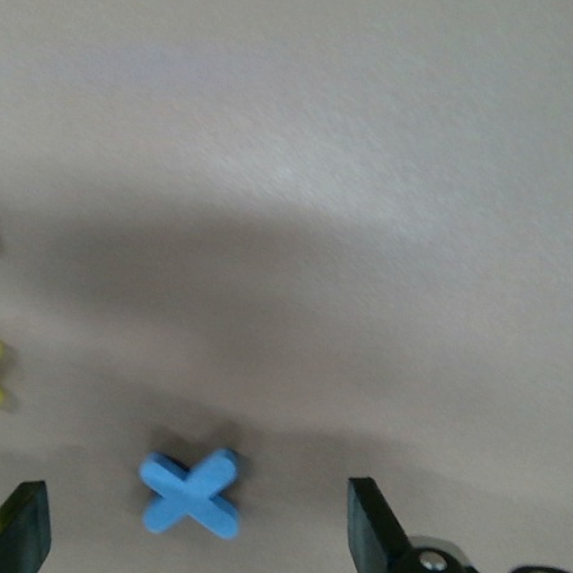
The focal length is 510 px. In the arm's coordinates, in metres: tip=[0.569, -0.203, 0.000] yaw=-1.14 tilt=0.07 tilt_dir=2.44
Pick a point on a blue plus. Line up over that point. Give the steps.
Blue plus: pixel (184, 491)
Spot straight below the gripper: (198, 487)
Offset right in the picture ≈ -0.004 m
Offset up in the picture ≈ -0.002 m
Picture right, in the arm's axes = (cos(yaw), sin(yaw)) = (cos(-1.14), sin(-1.14)) = (0.418, -0.909)
Picture up, in the arm's axes = (-sin(yaw), cos(yaw)) = (0.909, 0.418)
Move = offset right × picture right + offset up × picture up = -0.004 × (0.418, -0.909) + (-0.002) × (0.909, 0.418) = (-0.003, 0.003) m
New position = tip + move = (0.569, -0.203) + (-0.003, 0.003) = (0.566, -0.200) m
Distance to move = √((-0.003)² + 0.003²) = 0.004 m
Lined up already (within 0.02 m)? 0.004 < 0.02, so yes
